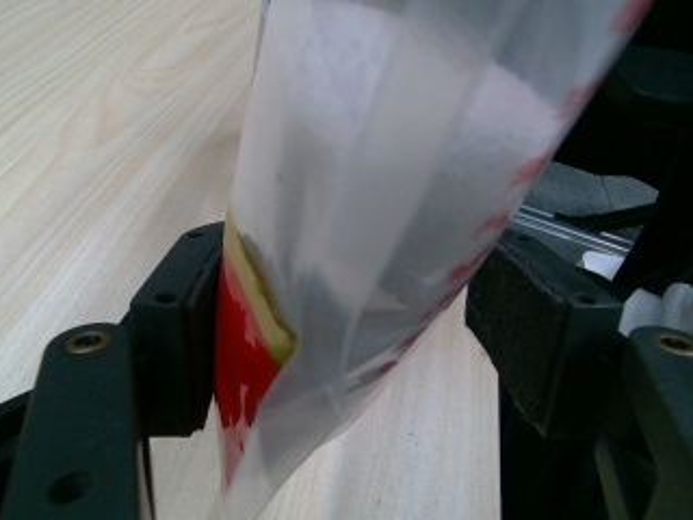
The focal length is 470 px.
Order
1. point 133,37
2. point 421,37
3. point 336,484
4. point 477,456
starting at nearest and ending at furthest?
1. point 421,37
2. point 336,484
3. point 477,456
4. point 133,37

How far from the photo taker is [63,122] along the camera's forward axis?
0.27 m

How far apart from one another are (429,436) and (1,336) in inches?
7.11

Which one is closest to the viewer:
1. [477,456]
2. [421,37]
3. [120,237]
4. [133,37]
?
[421,37]

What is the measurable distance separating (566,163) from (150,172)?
1640mm

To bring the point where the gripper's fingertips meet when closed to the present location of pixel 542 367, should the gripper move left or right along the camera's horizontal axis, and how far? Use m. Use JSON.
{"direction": "right", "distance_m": 0.030}

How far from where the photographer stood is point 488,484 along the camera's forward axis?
193mm

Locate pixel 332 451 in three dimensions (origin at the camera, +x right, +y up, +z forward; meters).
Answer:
(-0.006, -0.076, 0.185)

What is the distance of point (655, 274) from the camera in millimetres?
454

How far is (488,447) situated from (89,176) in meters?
0.24

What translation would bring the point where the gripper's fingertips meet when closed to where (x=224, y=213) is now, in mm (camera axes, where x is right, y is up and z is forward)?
(-71, 27, 142)

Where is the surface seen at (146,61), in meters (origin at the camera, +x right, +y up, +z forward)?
(-0.146, 0.145, 0.334)

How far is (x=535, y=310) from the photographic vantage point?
0.284ft

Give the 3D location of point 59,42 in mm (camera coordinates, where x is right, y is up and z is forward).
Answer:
(-207, 157, 326)

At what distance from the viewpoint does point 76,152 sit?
0.26 metres

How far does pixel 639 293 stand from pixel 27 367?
416 mm

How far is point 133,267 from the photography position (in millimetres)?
218

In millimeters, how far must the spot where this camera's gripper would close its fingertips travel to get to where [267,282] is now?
34

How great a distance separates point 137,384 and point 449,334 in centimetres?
18.9

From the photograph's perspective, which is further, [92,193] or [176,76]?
[176,76]

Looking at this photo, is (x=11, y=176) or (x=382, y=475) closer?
(x=382, y=475)

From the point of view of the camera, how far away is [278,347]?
89mm

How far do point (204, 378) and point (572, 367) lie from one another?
64 millimetres

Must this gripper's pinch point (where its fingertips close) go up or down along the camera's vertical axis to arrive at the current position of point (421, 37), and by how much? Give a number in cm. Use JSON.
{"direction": "up", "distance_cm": 2.6}

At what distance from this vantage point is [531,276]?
0.293 ft

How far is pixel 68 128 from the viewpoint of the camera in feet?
0.88
